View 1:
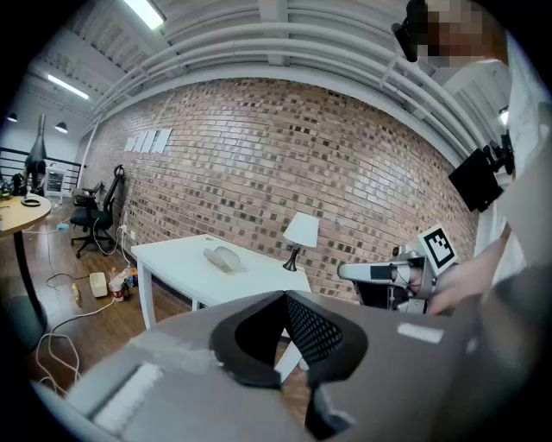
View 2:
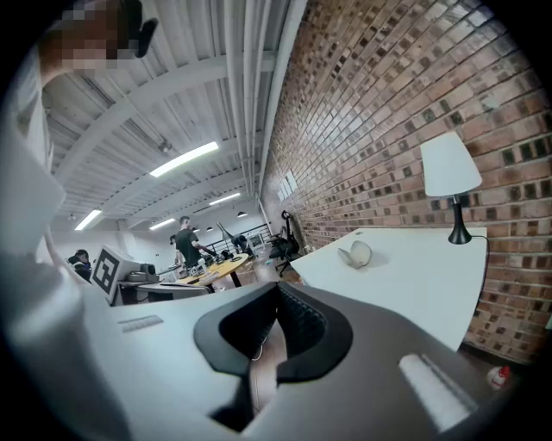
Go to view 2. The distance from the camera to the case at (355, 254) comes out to 51.4 centimetres.
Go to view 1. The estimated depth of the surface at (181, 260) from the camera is 46.7 centimetres.
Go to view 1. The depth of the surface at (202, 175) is 95.9 centimetres.
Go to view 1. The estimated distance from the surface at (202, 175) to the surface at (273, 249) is 84.4 centimetres.
